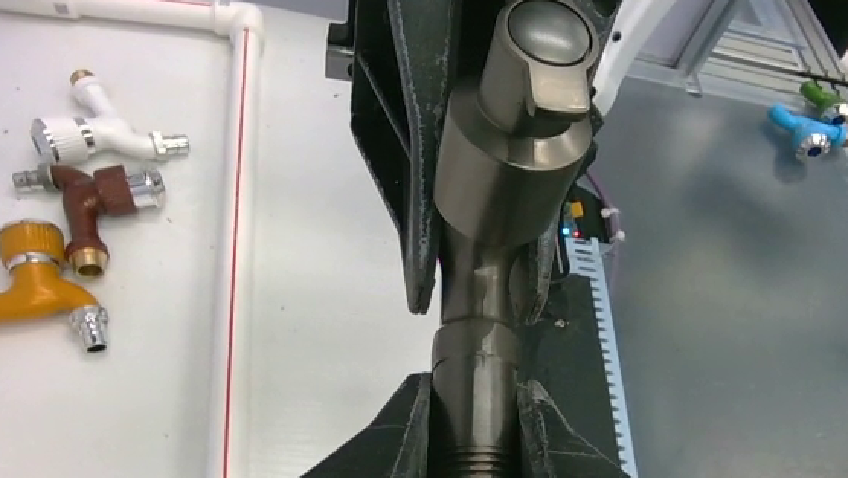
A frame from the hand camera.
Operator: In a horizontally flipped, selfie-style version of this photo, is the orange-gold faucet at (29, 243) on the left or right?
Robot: right
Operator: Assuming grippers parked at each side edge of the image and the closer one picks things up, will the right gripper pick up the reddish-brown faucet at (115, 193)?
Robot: no
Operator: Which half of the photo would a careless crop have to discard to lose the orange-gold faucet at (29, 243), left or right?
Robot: left
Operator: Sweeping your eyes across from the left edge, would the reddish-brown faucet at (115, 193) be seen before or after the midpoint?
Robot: before
